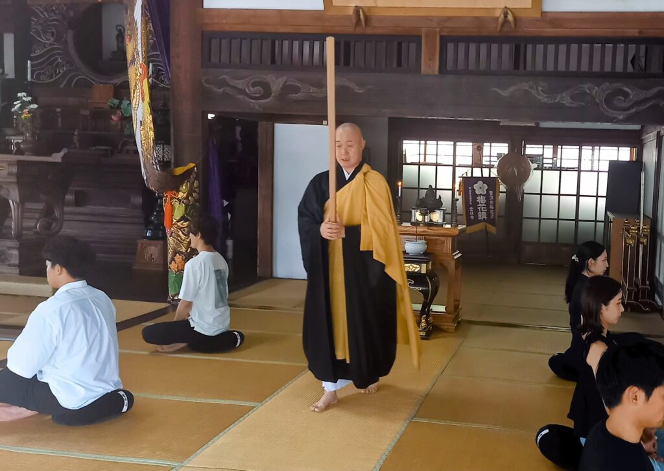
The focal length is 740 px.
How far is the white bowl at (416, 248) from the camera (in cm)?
541.0
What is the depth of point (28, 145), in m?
7.684
